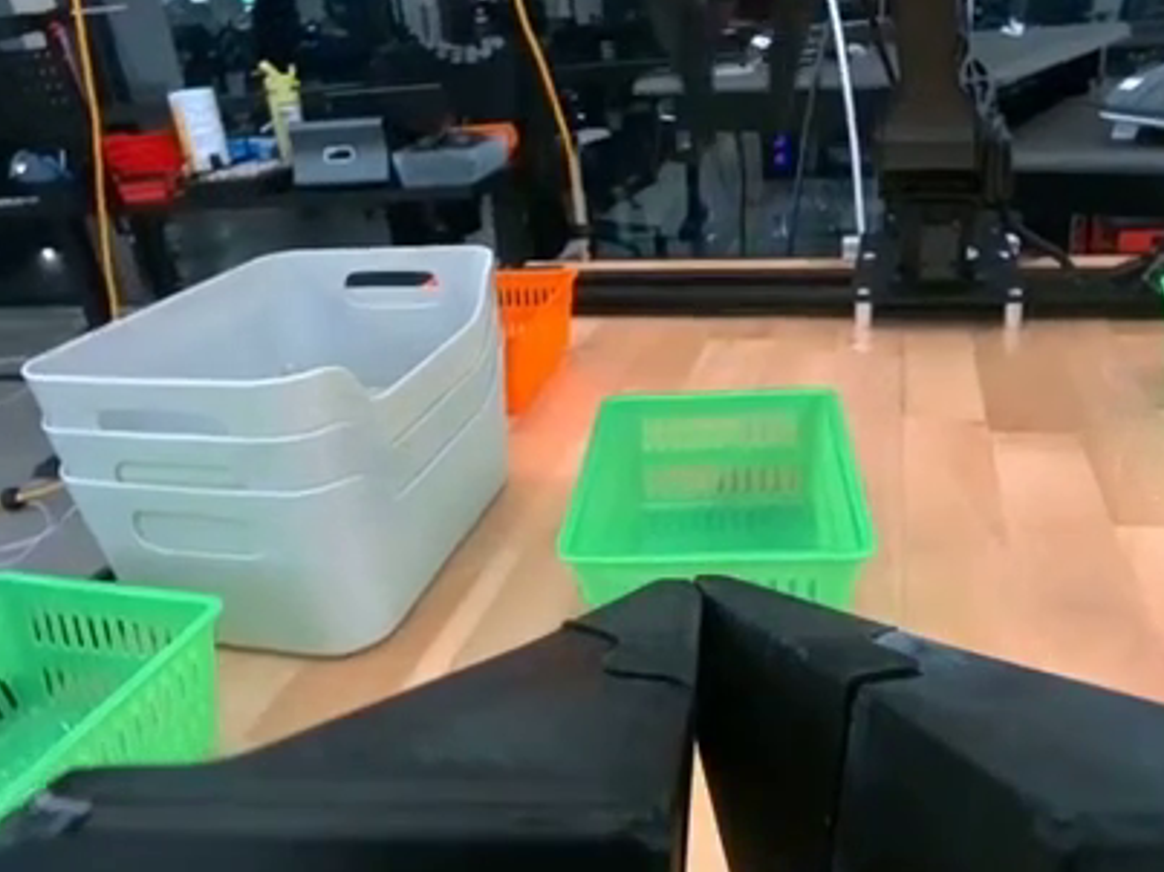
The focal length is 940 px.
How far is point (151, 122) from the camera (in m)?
2.522
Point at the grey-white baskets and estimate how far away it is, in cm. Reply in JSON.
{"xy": [301, 428], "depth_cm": 34.1}
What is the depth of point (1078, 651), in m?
0.357
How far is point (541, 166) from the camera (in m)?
2.764
